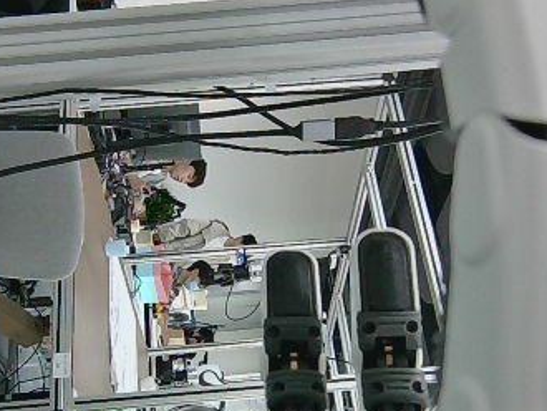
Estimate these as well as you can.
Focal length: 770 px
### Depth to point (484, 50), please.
10.9 cm

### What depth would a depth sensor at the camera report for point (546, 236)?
9.8 cm

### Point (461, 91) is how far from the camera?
11.2 cm

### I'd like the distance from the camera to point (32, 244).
177.1 cm

